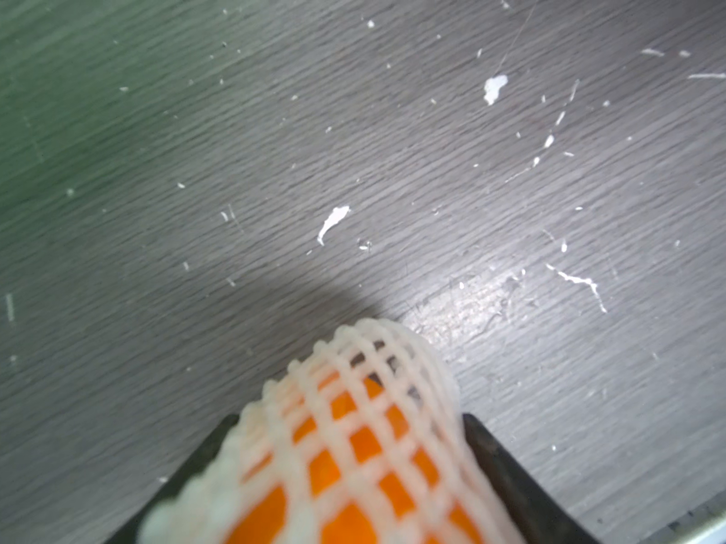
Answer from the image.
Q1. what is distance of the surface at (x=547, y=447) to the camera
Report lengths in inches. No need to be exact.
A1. 5 inches

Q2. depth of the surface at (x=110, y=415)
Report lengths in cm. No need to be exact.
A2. 10 centimeters

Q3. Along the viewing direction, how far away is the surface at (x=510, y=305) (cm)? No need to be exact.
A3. 12 centimeters

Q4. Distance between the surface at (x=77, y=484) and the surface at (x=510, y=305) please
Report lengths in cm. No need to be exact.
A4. 17 centimeters

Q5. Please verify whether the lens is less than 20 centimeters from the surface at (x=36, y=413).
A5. yep

